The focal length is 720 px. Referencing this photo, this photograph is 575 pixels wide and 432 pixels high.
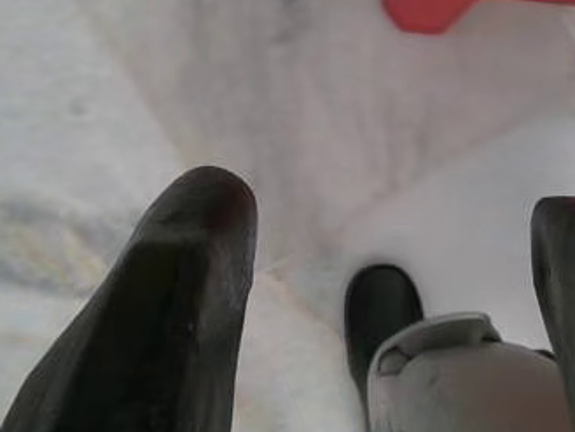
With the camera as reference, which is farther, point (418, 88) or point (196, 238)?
point (418, 88)

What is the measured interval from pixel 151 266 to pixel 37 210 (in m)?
0.604

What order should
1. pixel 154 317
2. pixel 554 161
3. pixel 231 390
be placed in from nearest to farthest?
pixel 154 317 → pixel 231 390 → pixel 554 161

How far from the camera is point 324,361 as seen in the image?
632 millimetres

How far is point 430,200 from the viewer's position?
2.058 feet

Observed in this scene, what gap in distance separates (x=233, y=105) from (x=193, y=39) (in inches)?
2.73

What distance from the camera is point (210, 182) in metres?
0.098

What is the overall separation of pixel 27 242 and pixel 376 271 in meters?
0.306

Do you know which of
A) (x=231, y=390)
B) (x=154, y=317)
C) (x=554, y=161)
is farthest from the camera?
(x=554, y=161)

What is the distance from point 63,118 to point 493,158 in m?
0.382

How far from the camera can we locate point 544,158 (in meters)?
0.624

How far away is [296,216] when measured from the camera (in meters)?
0.632

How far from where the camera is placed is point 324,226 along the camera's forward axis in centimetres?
63.1

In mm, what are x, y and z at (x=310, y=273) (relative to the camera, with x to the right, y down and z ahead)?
(21, 50, 632)

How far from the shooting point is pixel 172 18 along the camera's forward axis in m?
0.634

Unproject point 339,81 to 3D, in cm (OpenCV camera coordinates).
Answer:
(4.7, -12.0, 62.8)

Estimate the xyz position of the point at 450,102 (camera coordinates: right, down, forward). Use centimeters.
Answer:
(14.5, -10.1, 62.5)

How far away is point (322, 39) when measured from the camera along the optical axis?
2.060 ft

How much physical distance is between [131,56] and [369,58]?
0.691 ft

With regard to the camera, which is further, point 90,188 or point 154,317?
point 90,188

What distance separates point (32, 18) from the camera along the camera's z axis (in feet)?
2.097

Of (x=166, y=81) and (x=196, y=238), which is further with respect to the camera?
(x=166, y=81)

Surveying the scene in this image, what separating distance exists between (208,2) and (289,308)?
280mm
